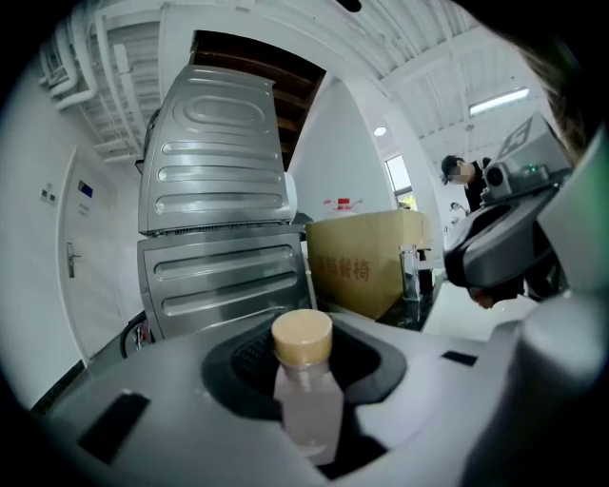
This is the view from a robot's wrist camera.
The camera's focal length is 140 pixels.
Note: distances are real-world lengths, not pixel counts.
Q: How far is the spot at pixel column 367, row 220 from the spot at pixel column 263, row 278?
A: 16.7 in
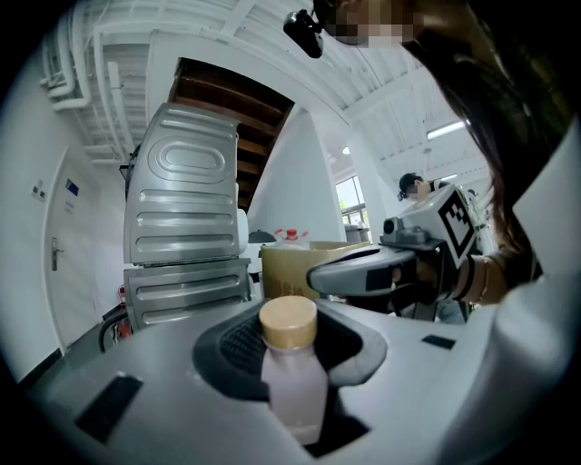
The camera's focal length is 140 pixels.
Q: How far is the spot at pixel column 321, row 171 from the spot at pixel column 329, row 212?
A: 15.5 in
